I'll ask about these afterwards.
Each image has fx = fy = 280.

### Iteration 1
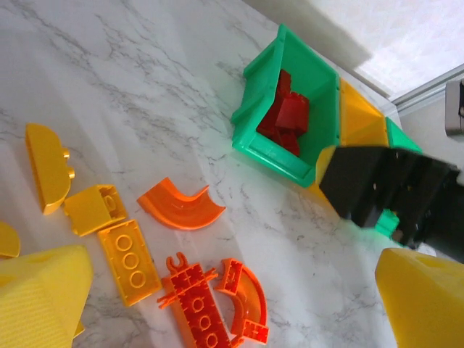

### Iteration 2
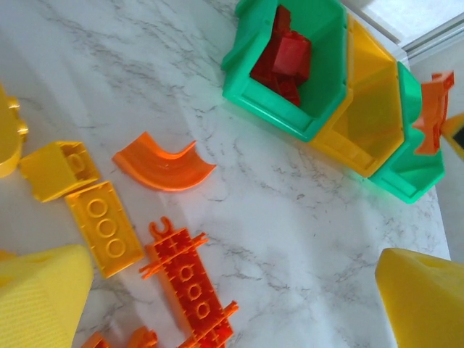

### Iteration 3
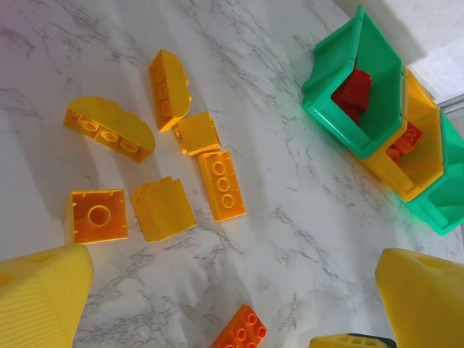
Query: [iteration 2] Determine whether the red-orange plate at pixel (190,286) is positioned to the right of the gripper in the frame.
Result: no
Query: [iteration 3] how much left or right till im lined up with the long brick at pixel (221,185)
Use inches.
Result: 0.5 left
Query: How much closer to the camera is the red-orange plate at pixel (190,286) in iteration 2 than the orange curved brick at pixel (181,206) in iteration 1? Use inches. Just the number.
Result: 2.3
